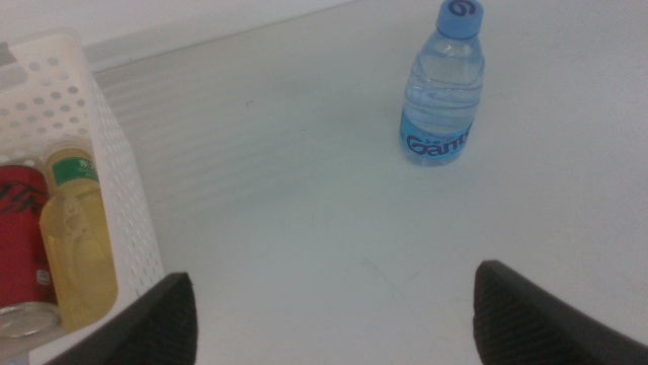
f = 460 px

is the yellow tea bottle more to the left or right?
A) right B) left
B) left
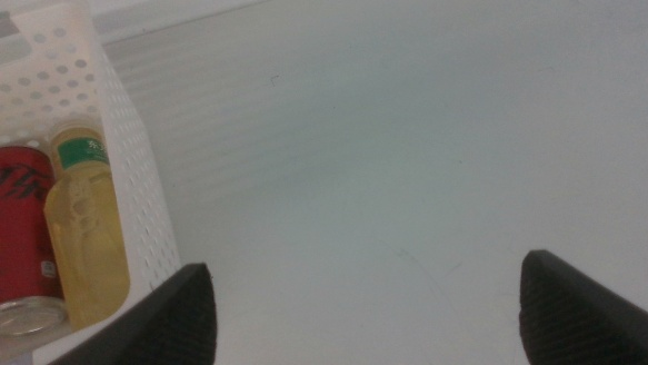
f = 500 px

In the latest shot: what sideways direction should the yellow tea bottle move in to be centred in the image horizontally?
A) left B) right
B) right
